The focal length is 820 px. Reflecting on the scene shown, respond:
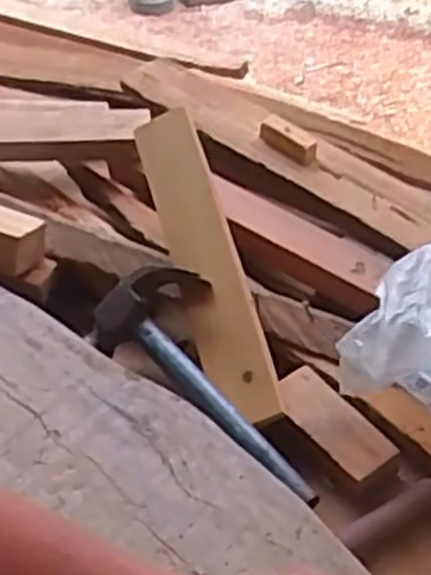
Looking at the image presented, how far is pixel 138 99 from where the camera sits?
859 mm

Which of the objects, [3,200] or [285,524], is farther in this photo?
[3,200]

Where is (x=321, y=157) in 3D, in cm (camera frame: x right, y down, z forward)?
(10.2, -12.1, 80.0)

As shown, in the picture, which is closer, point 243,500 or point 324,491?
point 243,500

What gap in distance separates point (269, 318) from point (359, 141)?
0.767ft

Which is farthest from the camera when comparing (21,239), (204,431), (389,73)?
(389,73)

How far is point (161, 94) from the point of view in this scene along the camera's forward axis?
89.6 cm

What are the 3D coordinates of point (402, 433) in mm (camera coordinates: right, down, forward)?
(140, 108, 598)

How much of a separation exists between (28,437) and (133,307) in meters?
0.147

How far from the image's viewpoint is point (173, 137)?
732 millimetres

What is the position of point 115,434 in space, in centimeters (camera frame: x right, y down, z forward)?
(-6.7, 10.0, 56.0)

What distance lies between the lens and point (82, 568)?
332 mm

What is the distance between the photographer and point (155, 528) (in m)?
0.503

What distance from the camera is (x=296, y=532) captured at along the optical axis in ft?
1.627

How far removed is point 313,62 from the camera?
2.774 metres

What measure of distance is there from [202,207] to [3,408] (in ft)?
0.801

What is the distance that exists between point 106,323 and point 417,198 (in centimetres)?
31.4

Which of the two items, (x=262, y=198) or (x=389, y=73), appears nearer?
(x=262, y=198)

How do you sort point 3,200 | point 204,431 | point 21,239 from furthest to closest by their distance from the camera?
point 3,200 → point 21,239 → point 204,431

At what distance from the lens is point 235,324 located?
0.648 meters

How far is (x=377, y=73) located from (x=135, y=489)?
240.4cm

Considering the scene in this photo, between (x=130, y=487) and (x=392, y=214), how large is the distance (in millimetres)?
368

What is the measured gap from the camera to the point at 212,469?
0.532 meters
